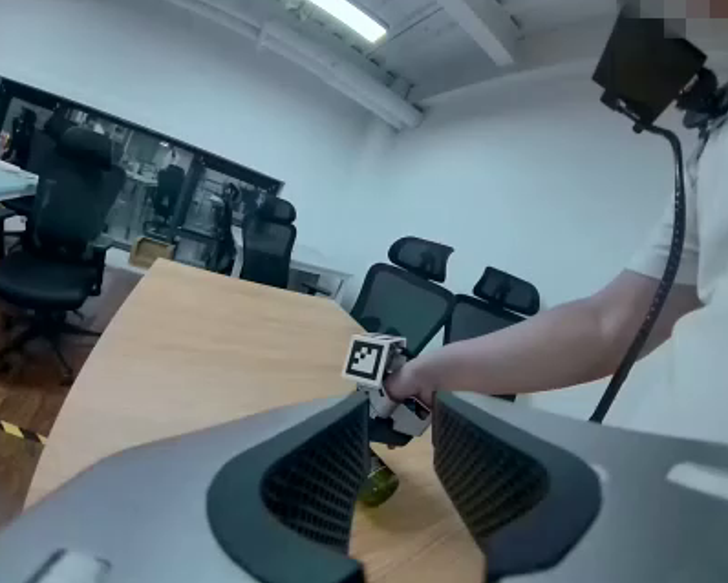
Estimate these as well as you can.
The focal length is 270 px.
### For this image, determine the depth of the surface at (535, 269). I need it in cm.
103.6cm.

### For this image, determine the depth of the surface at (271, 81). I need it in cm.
222.8cm.

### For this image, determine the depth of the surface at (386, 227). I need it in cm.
206.9cm.

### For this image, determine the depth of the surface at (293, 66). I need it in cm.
222.7cm.

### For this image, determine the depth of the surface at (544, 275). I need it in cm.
99.6cm.

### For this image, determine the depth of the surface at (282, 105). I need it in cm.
233.5cm.

